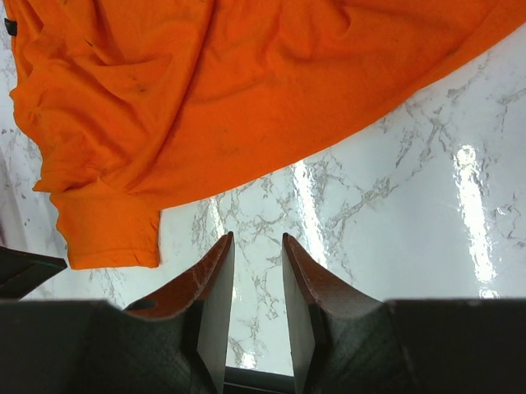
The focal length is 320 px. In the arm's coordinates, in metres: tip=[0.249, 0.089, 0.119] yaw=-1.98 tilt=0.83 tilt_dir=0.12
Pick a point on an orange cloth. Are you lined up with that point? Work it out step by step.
Orange cloth: at (158, 104)
Going straight down, the gripper lands at: (327, 202)
Offset right in the image: about -0.160 m
Offset up in the image: about 0.079 m
Image right, in the arm's axes = (cos(yaw), sin(yaw)) = (cos(-1.98), sin(-1.98)) = (-0.398, -0.917)
Image up, in the arm's axes = (-sin(yaw), cos(yaw)) = (0.917, -0.398)
Move = offset right * image right + offset up * image up = -0.160 * (-0.398, -0.917) + 0.079 * (0.917, -0.398) = (0.136, 0.115) m
Goal = tip + move = (0.249, 0.089) + (0.136, 0.115) = (0.385, 0.204) m
Distance to move = sqrt(0.136^2 + 0.115^2) = 0.178 m
Lined up (within 0.02 m)? 0.178 >= 0.02, so no
